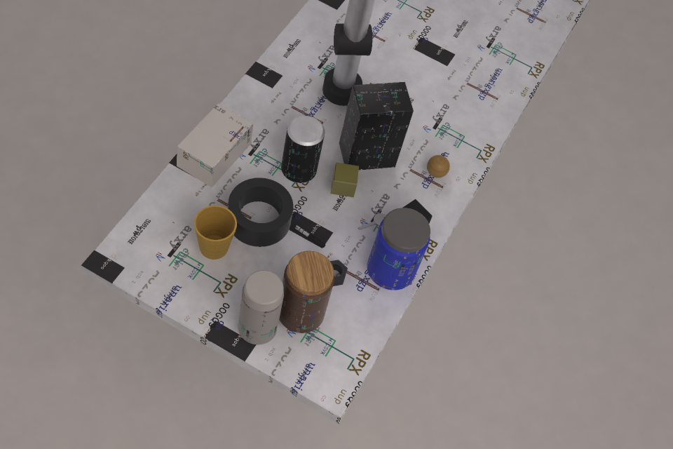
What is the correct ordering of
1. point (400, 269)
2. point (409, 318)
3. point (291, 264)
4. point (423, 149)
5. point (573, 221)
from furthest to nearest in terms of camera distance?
point (573, 221), point (409, 318), point (423, 149), point (400, 269), point (291, 264)

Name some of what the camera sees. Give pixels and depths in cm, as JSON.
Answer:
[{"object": "cube", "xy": [344, 179], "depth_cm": 174.5}, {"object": "box", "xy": [214, 144], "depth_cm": 172.3}]

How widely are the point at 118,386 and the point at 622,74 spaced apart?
178.1 centimetres

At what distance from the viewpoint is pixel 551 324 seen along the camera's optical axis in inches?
97.90

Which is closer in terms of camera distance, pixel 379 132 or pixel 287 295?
pixel 287 295

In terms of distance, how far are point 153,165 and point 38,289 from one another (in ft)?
1.486

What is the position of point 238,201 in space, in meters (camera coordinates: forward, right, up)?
(1.683, -0.170, 0.039)

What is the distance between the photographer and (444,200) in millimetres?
1804

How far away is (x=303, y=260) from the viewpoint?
152.5 cm

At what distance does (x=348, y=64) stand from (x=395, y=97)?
15.8cm

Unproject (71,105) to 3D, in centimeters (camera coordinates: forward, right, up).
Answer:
(264.1, -71.7, 32.2)

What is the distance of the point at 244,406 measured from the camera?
7.396 feet

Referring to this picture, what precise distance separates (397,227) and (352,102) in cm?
26.0

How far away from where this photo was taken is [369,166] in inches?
71.27

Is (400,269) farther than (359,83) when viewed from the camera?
No

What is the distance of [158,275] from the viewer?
1.640 metres

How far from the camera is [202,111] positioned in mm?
2693

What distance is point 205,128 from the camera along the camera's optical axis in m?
1.740
